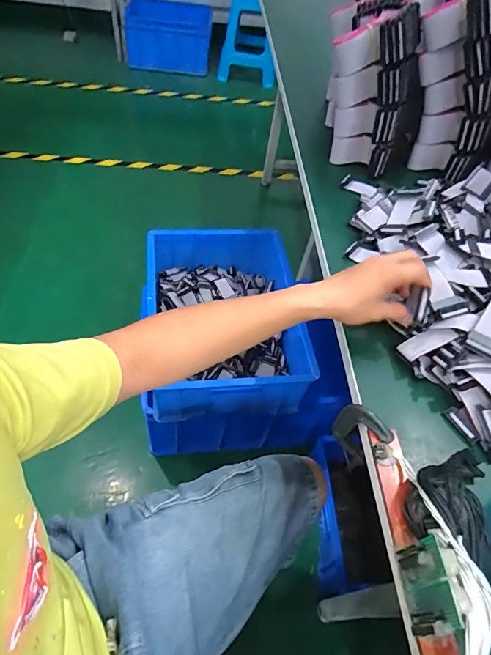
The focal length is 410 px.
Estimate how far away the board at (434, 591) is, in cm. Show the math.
Opposite edges: (422, 537), (444, 635)
Physical size ≈ 8.4 cm
Apparent size = sqrt((444 - 422)^2 + (635 - 537)^2) = 100 px
Distance from the camera = focal length * physical size / apparent size = 410 * 8.4 / 100 = 34.4 cm
